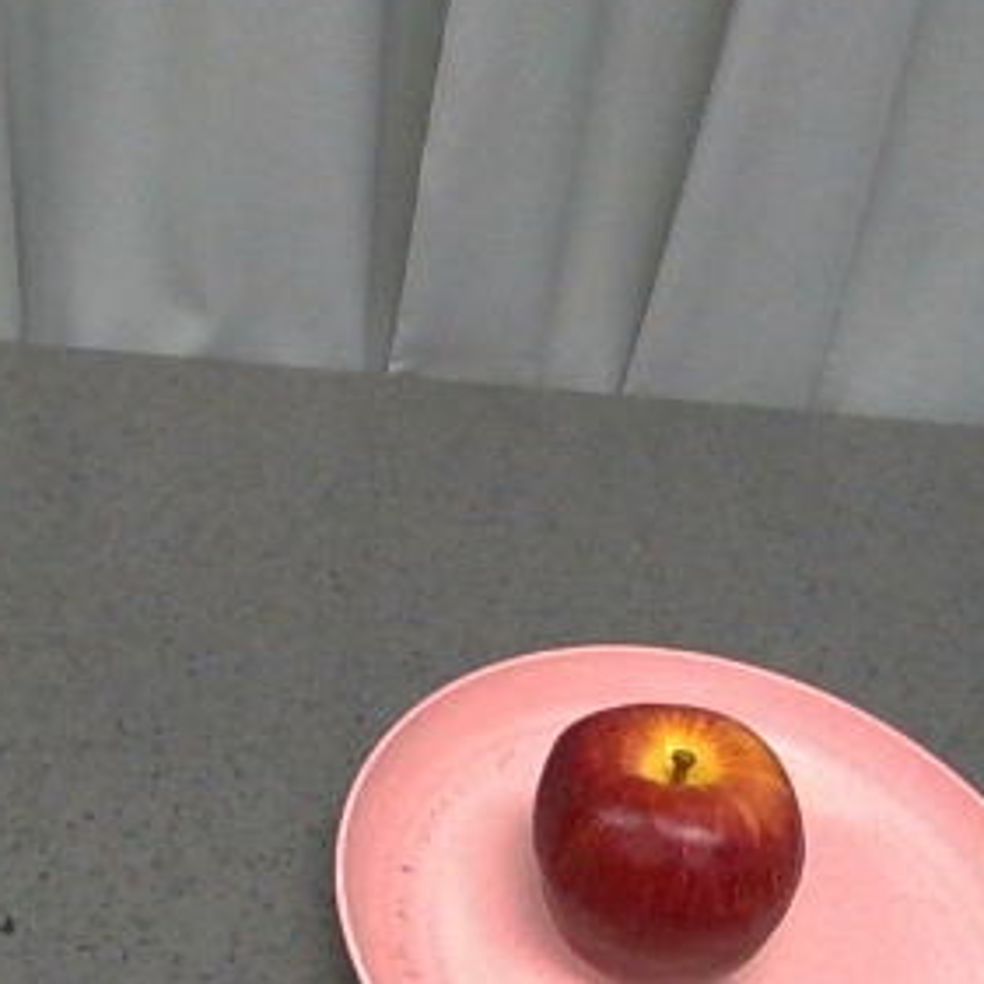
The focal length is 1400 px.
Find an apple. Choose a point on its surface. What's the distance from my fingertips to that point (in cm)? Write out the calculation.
Where the fingertips would meet: pixel (430, 757), depth ≈ 10.2 cm
Apple: pixel (667, 824), depth ≈ 38.6 cm
Forward = object depth - fingertip depth = 38.6 - 10.2 = 28.4 cm
Right of the fingertips ≈ 9.4 cm
Down from the fingertips ≈ 7.0 cm
Straight-line distance = √(forward² + right² + down²) = √(28.4² + 9.4² + 7.0²) = 30.7 cm
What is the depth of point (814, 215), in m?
0.683
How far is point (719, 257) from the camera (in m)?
0.697
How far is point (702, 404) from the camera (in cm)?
75.1
